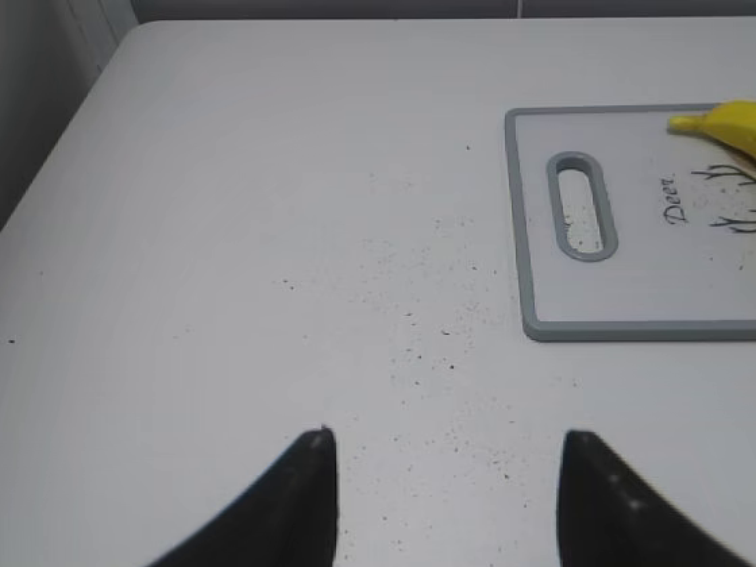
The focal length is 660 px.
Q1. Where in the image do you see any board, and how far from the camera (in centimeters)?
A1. (635, 328), 40 centimetres

